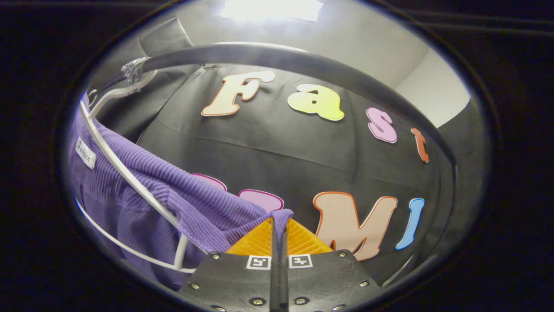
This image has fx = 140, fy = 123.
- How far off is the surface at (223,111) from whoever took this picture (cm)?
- 45.4 cm from the camera.
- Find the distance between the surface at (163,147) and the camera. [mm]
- Depth: 368 mm.
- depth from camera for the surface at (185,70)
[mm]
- Somewhere near 465 mm.
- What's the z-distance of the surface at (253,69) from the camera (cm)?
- The surface at (253,69) sits about 61.9 cm away.
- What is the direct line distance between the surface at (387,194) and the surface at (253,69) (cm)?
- About 92.3 cm, straight-line.
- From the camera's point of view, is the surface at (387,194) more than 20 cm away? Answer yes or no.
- yes
